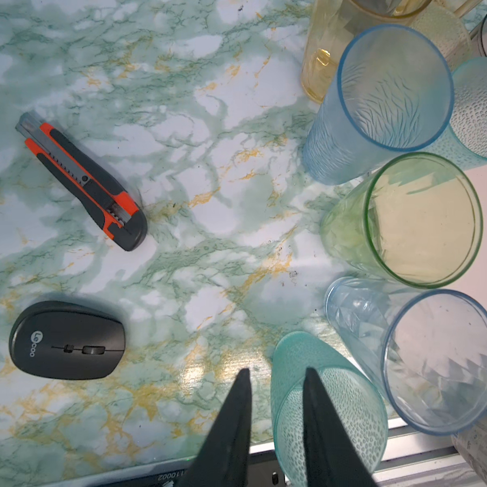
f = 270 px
If this picture were rotated 90 degrees clockwise, which of the box cutter or the black mouse would be further left?
1: the black mouse
2: the box cutter
Answer: 1: the black mouse
Hit the box cutter sideways toward the farthest side edge of the frame. Which way is that, left or right?
1: left
2: right
Answer: 2: right
Would a small move of the gripper to the camera's right take it farther from the black mouse?
1: yes
2: no
Answer: 1: yes
If this photo were flipped upside down, would the black mouse appear above the box cutter?
1: no
2: yes
Answer: 2: yes
